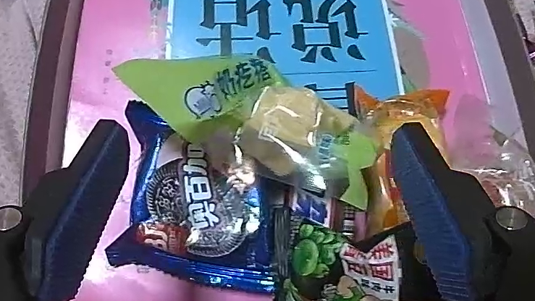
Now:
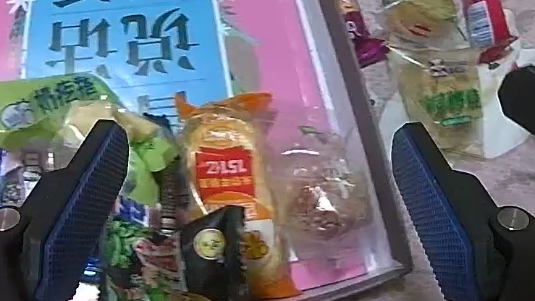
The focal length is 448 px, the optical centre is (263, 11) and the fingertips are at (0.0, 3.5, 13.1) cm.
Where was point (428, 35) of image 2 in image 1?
out of view
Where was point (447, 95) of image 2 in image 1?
out of view
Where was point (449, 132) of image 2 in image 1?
out of view
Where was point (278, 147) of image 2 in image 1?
[458, 147]
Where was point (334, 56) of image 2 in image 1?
[500, 57]
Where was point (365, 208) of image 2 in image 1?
out of view
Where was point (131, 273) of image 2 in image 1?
[324, 283]
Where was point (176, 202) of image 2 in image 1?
[372, 202]
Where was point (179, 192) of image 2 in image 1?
[373, 192]
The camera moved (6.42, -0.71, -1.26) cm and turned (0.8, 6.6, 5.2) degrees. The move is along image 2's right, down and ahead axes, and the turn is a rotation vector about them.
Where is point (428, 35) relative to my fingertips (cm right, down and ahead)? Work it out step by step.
Match in image 1: out of view, so can't triangulate
Depth by eye ≈ 24.3 cm
Right of the camera ≈ 9.4 cm
Down from the camera ≈ 1.4 cm
Offset = (right, down, depth) - fingertips = (9.4, 1.4, 24.3) - (0.0, 3.5, 13.1) = (9.4, -2.1, 11.2) cm
Is that point where the fingertips would close? no
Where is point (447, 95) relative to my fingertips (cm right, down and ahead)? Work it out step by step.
Match in image 1: out of view, so can't triangulate
Depth by eye ≈ 21.9 cm
Right of the camera ≈ 9.7 cm
Down from the camera ≈ 4.4 cm
Offset = (right, down, depth) - fingertips = (9.7, 4.4, 21.9) - (0.0, 3.5, 13.1) = (9.7, 0.9, 8.8) cm
Is that point where the fingertips would close? no
